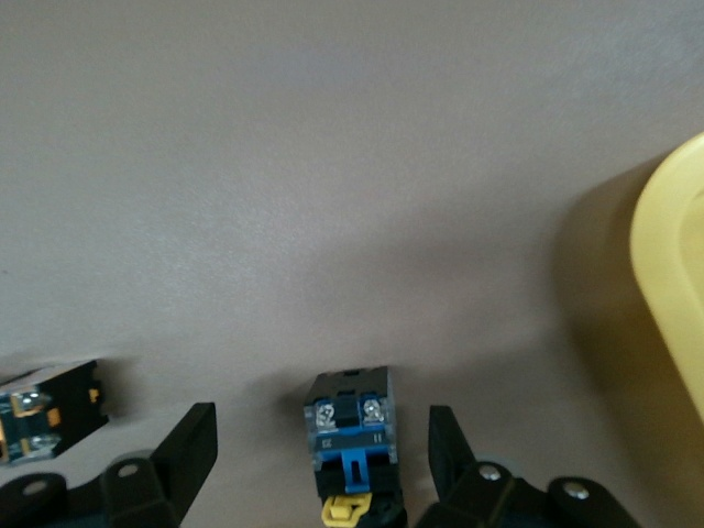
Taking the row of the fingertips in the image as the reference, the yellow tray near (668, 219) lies above it.
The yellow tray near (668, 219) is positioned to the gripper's right.
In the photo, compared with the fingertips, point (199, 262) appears higher.
